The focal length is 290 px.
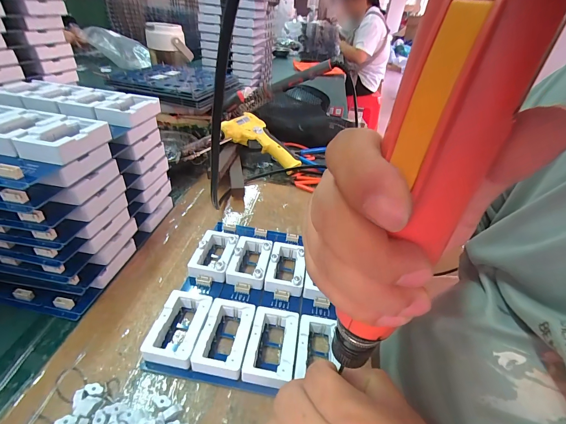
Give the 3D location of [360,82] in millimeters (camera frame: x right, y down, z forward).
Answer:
(544, -902, 2006)

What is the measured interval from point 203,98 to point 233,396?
44.0 cm

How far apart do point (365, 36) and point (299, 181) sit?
1770mm

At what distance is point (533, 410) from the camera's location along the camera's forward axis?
0.179 metres

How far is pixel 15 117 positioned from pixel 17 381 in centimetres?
21.9

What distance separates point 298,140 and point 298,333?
1.454ft

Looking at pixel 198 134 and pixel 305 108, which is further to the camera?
pixel 305 108

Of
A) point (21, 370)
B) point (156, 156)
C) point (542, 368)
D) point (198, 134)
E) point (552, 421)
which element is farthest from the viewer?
point (198, 134)

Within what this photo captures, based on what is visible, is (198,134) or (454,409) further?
(198,134)

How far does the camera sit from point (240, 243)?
1.113ft

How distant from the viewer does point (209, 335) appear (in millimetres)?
243

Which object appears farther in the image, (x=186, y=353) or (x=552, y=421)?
(x=186, y=353)

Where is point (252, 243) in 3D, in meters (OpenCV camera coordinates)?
(-0.037, 0.037, 0.340)

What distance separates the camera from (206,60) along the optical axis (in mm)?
801

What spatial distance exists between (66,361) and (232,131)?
38.7 centimetres

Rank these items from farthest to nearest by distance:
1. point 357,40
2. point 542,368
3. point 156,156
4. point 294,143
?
point 357,40, point 294,143, point 156,156, point 542,368

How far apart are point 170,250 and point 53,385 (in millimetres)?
158

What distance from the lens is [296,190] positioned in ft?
1.563

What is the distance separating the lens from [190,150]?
0.455 metres

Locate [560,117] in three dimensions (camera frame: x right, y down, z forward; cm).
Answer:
(8.9, -3.0, 9.2)

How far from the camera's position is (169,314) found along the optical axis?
256 millimetres

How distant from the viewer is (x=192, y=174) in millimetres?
490

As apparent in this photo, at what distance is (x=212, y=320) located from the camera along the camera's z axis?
0.255 meters
